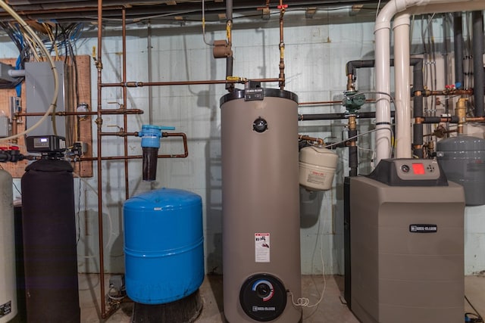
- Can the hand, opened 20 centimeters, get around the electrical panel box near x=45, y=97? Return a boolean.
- False
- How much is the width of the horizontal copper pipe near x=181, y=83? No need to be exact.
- About 2 centimeters
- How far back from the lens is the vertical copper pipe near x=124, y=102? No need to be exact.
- About 170 centimeters
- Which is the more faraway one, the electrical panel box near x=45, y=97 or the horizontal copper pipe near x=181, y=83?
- The electrical panel box
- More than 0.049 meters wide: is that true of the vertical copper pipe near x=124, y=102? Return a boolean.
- False
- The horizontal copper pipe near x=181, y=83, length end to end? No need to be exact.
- About 111 centimeters
